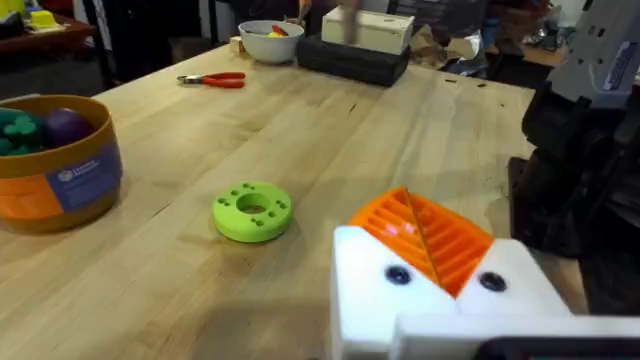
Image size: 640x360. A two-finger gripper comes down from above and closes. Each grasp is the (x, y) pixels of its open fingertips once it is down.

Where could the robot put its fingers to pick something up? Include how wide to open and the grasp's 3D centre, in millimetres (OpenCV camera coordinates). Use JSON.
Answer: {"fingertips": [[215, 252], [255, 210]], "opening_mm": 75, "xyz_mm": [-87, 50, 395]}

